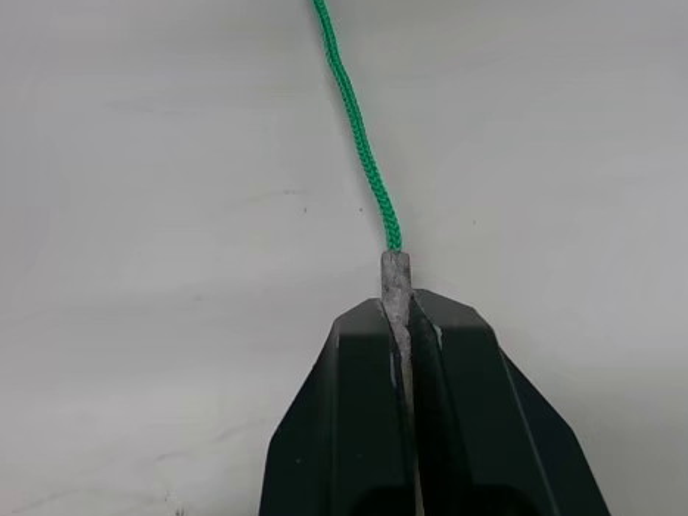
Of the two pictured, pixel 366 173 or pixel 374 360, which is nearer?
pixel 374 360

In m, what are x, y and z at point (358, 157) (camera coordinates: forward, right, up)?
(0.115, 0.003, 0.020)

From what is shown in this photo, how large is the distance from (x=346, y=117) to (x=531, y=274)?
48mm

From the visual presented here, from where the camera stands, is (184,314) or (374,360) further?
(184,314)

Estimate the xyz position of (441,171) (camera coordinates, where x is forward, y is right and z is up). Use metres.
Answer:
(0.114, 0.019, 0.017)

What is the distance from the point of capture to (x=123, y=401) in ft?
0.317

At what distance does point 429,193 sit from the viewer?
11.2cm

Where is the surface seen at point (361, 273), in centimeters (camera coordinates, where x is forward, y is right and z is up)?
(10.6, 0.3, -0.3)

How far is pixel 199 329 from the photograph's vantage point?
0.102m

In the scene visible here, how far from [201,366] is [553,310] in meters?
0.063

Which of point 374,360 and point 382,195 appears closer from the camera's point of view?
point 374,360

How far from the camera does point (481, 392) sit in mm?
66

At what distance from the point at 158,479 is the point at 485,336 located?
57 mm

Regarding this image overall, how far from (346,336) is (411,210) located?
4.2 centimetres

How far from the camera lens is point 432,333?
78 mm

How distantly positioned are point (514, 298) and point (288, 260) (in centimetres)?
4.2

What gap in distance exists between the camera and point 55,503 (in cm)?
9.0

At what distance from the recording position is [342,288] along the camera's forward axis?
10.5cm

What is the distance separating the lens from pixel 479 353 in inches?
2.85

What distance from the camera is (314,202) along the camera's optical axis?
0.111 meters
